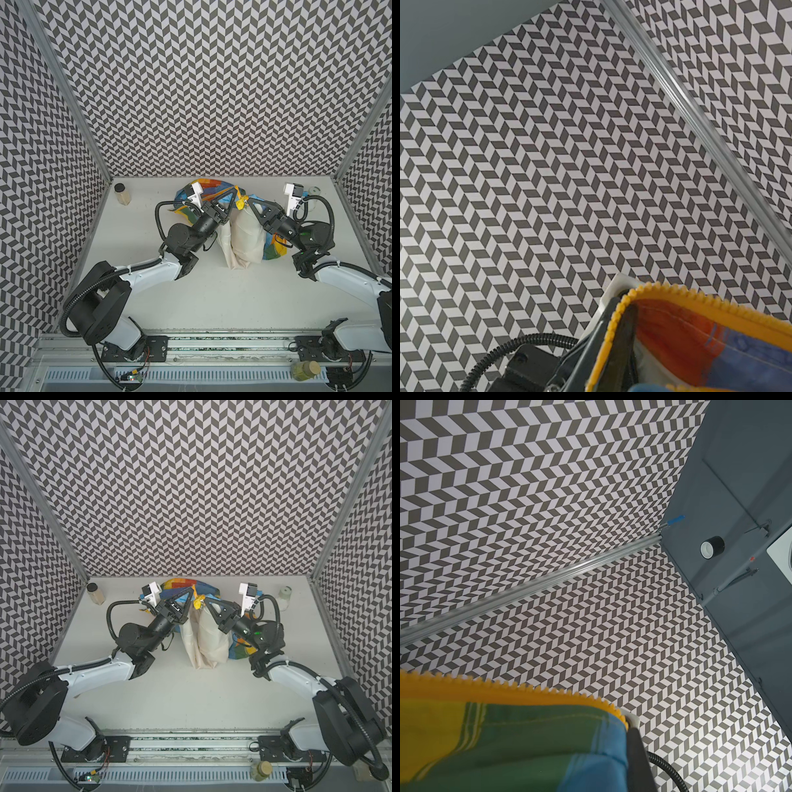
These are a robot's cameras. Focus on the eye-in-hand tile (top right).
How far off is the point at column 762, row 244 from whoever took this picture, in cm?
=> 80.2 centimeters
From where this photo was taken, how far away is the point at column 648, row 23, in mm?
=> 802 millimeters
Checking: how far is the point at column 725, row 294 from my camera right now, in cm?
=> 76.8 centimeters
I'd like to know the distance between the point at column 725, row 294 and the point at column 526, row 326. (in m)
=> 0.429 meters
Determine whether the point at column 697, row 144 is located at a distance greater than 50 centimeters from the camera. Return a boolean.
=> True
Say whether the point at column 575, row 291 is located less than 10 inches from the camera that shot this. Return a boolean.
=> False
